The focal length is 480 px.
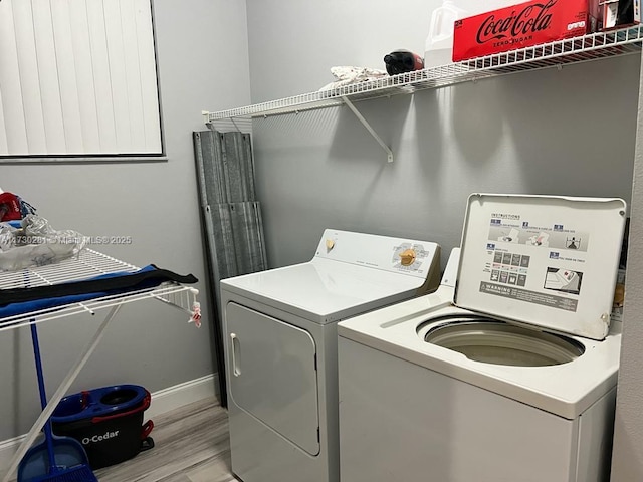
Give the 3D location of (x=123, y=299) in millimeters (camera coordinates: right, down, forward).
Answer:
(-494, 146, 1192)

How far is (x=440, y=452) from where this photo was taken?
1.26 metres

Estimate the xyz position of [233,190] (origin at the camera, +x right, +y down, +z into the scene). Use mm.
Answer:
(-530, -306, 2885)

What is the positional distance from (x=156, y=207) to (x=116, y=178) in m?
0.26

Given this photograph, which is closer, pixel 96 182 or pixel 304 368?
pixel 304 368

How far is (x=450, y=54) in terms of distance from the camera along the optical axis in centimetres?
170

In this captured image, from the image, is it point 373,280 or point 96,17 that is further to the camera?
point 96,17

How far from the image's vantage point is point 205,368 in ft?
9.63

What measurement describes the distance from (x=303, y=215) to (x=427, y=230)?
0.86m

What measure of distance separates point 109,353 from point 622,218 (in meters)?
2.41

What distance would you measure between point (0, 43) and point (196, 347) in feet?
6.00

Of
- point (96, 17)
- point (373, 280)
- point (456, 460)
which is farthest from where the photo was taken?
point (96, 17)

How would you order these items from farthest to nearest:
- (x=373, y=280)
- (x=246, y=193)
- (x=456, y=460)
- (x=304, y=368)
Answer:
(x=246, y=193) → (x=373, y=280) → (x=304, y=368) → (x=456, y=460)

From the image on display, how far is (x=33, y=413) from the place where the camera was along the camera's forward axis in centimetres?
234

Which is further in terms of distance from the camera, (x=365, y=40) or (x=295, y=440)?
(x=365, y=40)

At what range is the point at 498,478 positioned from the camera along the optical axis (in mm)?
1137

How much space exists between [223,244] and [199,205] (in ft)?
0.89

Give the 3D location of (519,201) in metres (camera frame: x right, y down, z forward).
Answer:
(0.67, -0.13, 1.63)

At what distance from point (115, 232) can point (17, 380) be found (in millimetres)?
833

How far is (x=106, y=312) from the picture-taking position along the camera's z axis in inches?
98.7

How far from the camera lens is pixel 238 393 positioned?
2.07 metres

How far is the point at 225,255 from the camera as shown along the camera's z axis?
9.19 feet

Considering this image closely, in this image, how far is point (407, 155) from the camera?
2.13 m
